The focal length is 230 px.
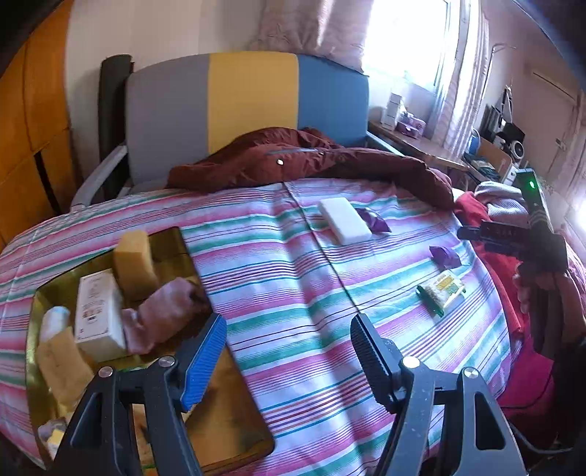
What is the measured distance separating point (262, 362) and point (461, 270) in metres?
0.402

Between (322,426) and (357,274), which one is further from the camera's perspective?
(357,274)

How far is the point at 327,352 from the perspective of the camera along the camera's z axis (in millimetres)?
235

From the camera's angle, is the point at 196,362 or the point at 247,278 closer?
the point at 196,362

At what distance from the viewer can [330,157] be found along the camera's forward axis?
475 mm

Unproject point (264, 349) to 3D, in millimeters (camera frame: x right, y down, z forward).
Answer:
(-25, 98, 220)

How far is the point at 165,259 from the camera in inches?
11.15

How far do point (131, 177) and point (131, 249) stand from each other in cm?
85.5

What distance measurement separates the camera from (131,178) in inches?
31.07

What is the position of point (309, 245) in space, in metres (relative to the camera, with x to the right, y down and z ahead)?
(0.031, -0.015, 0.333)

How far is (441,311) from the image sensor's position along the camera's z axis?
0.849 ft

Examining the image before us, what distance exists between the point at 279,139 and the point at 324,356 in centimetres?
49.2

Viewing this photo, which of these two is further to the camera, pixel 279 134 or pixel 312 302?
pixel 279 134

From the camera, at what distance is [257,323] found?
0.789 feet

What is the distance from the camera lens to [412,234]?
0.401 m

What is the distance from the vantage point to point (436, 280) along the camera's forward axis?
29.2 cm

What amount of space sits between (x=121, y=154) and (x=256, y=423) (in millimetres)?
989

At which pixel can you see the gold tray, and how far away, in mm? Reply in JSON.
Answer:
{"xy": [220, 421], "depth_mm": 163}
